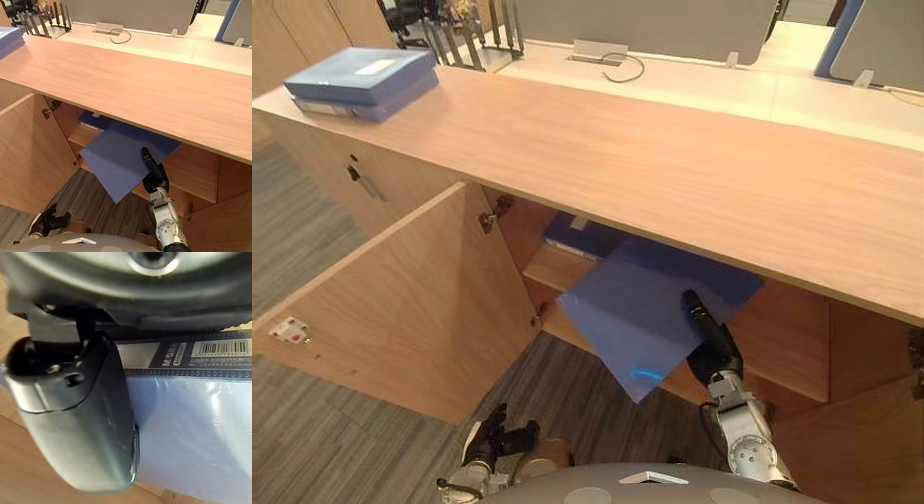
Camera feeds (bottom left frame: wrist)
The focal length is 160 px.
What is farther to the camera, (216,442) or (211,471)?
(211,471)

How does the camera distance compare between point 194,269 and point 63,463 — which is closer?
point 194,269

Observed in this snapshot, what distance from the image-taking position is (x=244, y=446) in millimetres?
83

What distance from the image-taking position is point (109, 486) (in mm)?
78

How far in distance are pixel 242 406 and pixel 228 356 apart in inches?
0.99

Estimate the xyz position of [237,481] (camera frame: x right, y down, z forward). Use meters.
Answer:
(0.085, 0.079, 0.110)

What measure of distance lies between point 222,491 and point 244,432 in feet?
0.299

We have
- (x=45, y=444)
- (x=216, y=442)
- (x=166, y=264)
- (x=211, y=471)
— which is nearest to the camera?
(x=166, y=264)

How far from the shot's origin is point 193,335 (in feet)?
0.318

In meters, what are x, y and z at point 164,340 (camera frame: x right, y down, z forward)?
(0.026, -0.025, 0.102)

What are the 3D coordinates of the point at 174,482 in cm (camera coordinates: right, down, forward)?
(4.7, 10.0, 14.6)

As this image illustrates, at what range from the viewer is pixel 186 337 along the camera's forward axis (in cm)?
9.8

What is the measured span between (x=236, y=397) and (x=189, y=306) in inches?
1.89

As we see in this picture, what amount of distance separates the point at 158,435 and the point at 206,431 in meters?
0.031

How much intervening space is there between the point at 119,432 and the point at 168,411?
3.2cm

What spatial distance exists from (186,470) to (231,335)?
0.353ft

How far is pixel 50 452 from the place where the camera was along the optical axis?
6.5cm

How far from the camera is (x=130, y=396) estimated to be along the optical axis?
91 millimetres

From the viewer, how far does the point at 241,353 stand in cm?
7.4

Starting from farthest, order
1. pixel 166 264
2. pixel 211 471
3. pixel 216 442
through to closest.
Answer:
pixel 211 471, pixel 216 442, pixel 166 264

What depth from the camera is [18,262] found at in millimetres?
44

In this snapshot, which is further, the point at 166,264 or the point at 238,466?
the point at 238,466

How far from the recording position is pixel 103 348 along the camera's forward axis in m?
0.061
